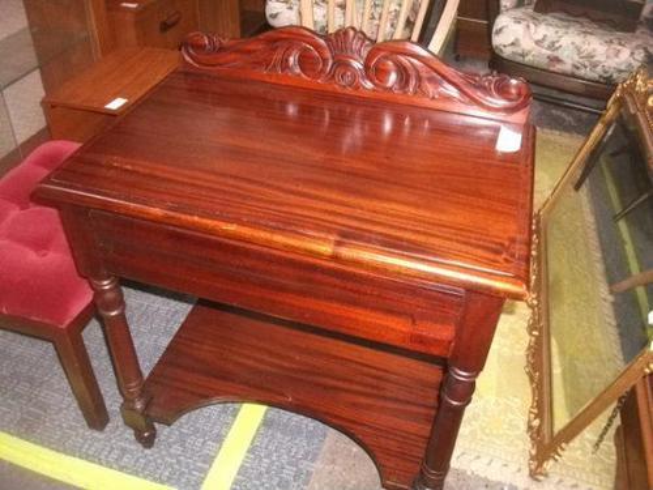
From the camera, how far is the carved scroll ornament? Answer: 1.83 meters
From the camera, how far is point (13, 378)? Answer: 2.26 meters
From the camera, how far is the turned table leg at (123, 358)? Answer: 1.90 meters
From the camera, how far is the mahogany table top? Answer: 1.61 meters
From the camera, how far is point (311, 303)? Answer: 1.59 meters
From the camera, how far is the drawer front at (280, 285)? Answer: 1.58 meters
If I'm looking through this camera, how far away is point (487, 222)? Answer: 1.52 meters
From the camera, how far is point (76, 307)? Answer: 1.86 meters
